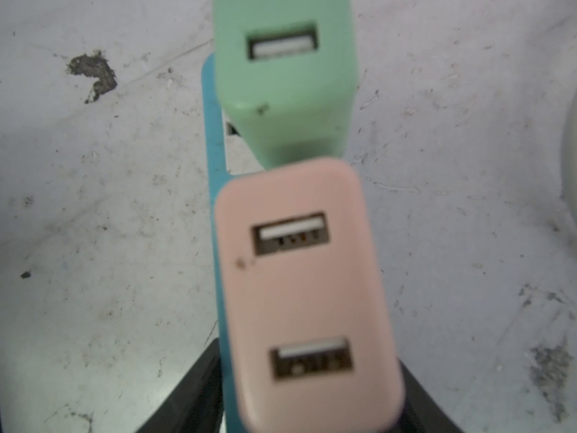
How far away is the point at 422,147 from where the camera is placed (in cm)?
11.1

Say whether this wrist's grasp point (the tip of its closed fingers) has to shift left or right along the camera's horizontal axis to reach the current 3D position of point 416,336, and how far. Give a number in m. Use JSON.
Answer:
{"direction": "right", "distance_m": 0.054}

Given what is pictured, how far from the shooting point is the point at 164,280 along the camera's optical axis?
0.12m

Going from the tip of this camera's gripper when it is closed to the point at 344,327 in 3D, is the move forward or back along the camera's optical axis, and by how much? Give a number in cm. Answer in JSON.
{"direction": "back", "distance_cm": 5.9}

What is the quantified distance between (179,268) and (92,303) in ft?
0.16

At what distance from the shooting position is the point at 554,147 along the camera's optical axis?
10.5cm

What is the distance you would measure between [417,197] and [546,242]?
0.06m

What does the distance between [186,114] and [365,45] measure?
0.316ft

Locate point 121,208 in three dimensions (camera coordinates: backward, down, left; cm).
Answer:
(-12.7, -0.4, 8.5)

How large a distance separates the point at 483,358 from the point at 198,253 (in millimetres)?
133

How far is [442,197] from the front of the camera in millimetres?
109

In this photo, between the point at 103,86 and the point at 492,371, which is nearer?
the point at 492,371

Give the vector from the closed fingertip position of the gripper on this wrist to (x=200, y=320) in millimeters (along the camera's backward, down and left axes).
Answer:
(-22, -2, 43)

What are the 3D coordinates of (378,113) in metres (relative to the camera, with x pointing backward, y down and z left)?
(-0.115, -0.047, -0.043)

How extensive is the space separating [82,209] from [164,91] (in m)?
0.07

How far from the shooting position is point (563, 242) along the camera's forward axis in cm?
10.2

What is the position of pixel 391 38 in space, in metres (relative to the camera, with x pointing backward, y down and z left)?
(-0.117, -0.082, -0.051)

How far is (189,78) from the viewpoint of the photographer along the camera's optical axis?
0.13 metres

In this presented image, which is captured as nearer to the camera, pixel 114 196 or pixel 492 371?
pixel 492 371

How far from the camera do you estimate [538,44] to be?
0.356 feet

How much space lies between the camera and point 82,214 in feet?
0.42

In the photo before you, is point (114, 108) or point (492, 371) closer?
point (492, 371)

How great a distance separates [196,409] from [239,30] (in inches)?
3.56

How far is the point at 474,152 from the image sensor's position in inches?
4.27

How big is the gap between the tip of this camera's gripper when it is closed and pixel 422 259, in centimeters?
6.7
